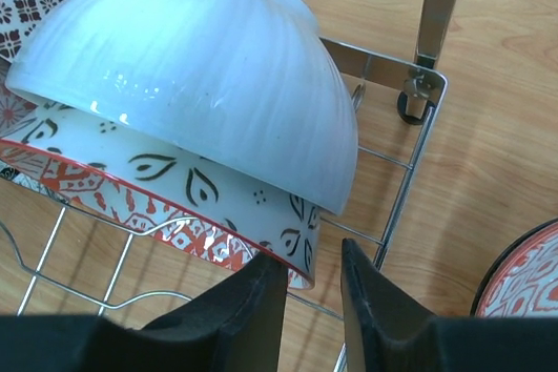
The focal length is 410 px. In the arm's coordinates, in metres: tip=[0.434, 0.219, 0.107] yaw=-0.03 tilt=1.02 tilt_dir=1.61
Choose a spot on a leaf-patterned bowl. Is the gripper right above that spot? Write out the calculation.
Leaf-patterned bowl: pixel (93, 160)
Going straight down, the gripper lands at: (313, 248)
Gap right in the picture ≈ -0.045 m
Gap up in the picture ≈ 0.020 m
Picture right, in the arm's axes = (cos(yaw), sin(yaw)) = (cos(-0.03), sin(-0.03)) = (1.000, -0.030)
Picture up, in the arm's axes = (-sin(yaw), cos(yaw)) = (0.030, 1.000)
Move = gap right × picture right + gap up × picture up = -0.045 × (1.000, -0.030) + 0.020 × (0.030, 1.000) = (-0.044, 0.021) m
Goal = tip + move = (0.434, 0.219) + (-0.044, 0.021) = (0.390, 0.240) m
Distance to move = √((-0.044)² + 0.021²) = 0.049 m
Lined up (within 0.02 m)? 0.049 ≥ 0.02, so no
